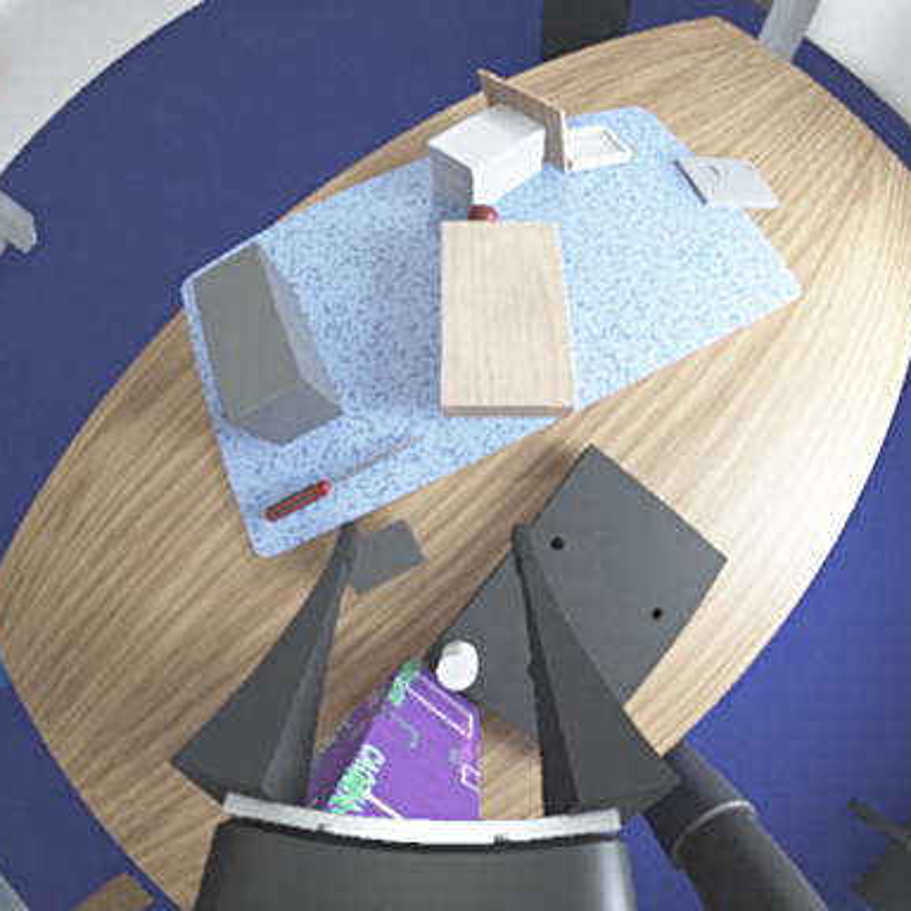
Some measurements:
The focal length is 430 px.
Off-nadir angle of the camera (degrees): 10
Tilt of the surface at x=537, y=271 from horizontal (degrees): 0
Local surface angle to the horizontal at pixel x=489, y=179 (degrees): 90
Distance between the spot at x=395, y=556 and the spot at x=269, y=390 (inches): 5.3
